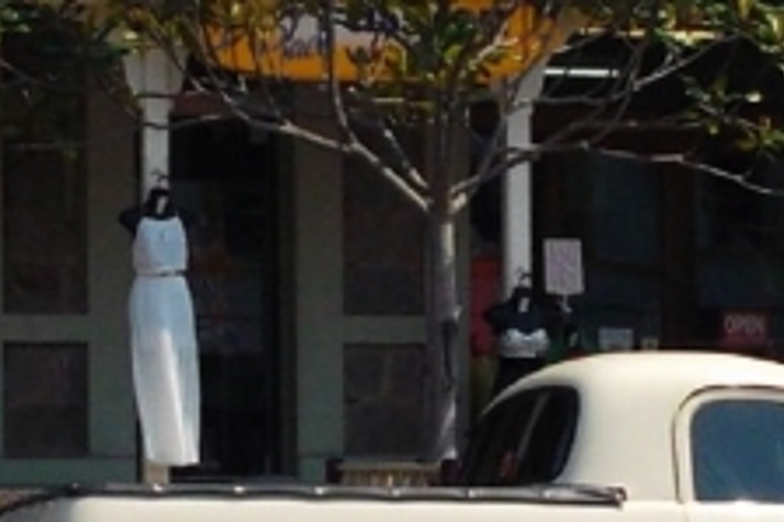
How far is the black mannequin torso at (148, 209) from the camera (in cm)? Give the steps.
Endpoints: (118, 220), (176, 201)
Real size ~ 29.6 cm
Apparent size = sqrt((176 - 118)**2 + (220 - 201)**2) = 61 px
Focal length ~ 3370 px
Depth = focal length * real size / apparent size = 3370 * 29.6 / 61 = 1635.3 cm
